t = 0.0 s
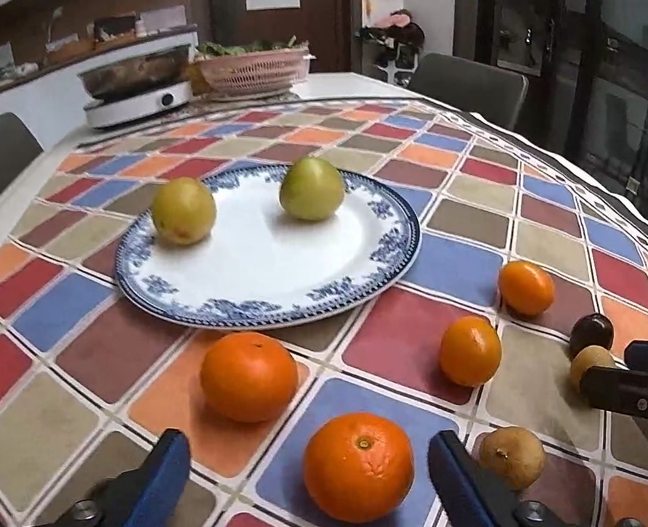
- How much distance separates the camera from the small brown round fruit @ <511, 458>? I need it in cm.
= 11.4
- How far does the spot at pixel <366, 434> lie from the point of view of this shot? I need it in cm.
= 11.5
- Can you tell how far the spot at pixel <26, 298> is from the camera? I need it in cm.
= 23.0
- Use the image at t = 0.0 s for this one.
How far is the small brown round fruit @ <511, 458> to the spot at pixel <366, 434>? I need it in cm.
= 5.8
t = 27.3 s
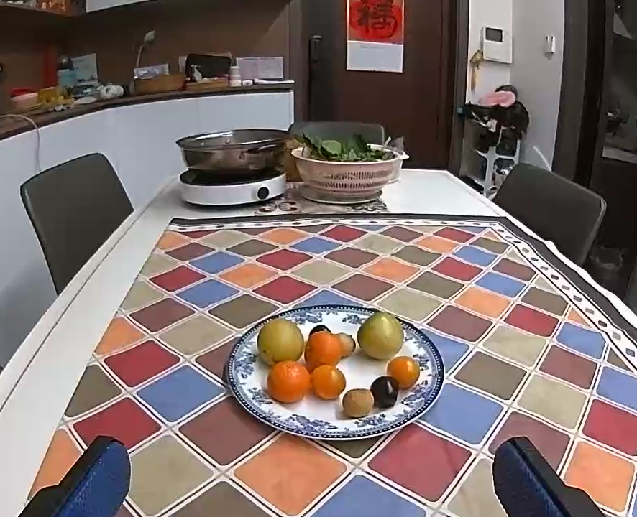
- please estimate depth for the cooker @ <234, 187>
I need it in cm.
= 91.9
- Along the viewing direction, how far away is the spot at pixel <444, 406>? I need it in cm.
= 39.3
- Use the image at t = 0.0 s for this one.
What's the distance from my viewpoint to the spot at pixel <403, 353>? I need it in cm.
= 18.5
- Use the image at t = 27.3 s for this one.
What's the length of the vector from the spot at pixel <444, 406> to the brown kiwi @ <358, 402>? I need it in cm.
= 9.0
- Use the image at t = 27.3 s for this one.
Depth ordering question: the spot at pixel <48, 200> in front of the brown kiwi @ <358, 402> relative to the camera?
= No.
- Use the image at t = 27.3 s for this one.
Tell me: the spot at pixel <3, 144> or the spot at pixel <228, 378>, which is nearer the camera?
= spot at pixel <228, 378>
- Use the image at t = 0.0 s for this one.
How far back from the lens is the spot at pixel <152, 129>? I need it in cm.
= 62.2
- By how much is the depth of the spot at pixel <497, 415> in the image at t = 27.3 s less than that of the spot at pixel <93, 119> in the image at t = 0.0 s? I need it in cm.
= 27.4
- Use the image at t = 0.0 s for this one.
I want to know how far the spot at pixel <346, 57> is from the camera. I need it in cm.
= 220.0
